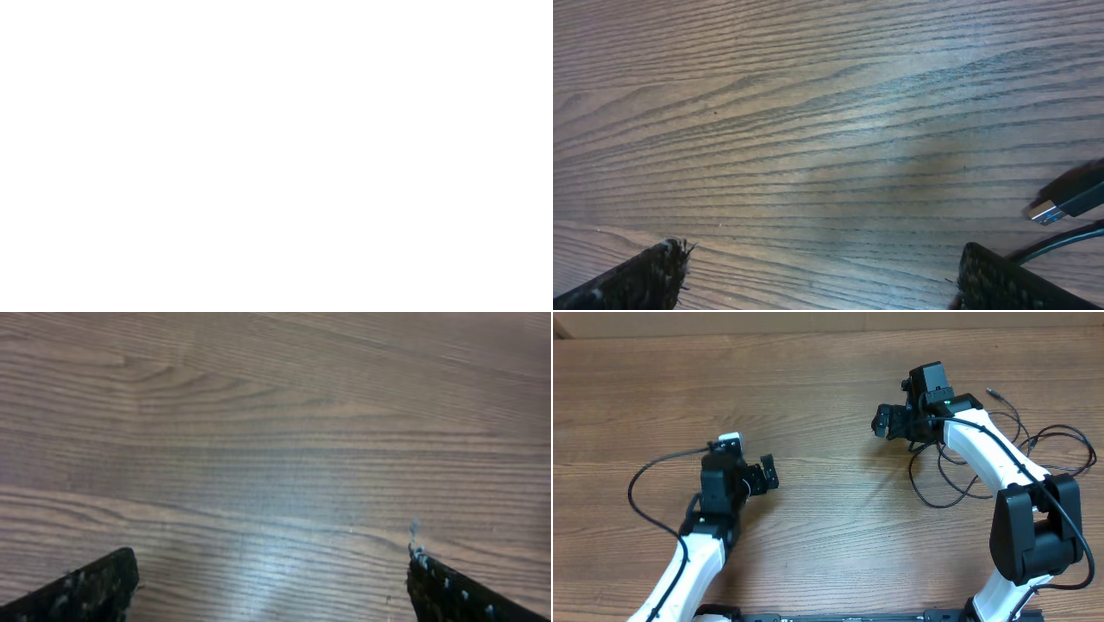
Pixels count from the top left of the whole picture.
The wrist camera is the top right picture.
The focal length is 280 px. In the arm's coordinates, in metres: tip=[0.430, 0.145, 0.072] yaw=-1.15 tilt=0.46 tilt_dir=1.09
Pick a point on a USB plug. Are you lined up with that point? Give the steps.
USB plug: at (1059, 202)
Going straight down, the gripper lands at: (864, 202)
Gap right in the picture ≈ 0.094 m
Gap up in the picture ≈ 0.009 m
Picture right, in the arm's axes = (cos(yaw), sin(yaw)) = (cos(-1.15), sin(-1.15)) = (0.408, -0.913)
Picture up, in the arm's axes = (-sin(yaw), cos(yaw)) = (0.913, 0.408)
Move = gap right · picture right + gap up · picture up = 0.094 · (0.408, -0.913) + 0.009 · (0.913, 0.408) = (0.047, -0.082) m
Goal = tip + move = (0.430, 0.145) + (0.047, -0.082) = (0.477, 0.063) m
Distance to move = √(0.047² + (-0.082)²) = 0.095 m
Lined up (within 0.02 m)? 0.095 ≥ 0.02, so no
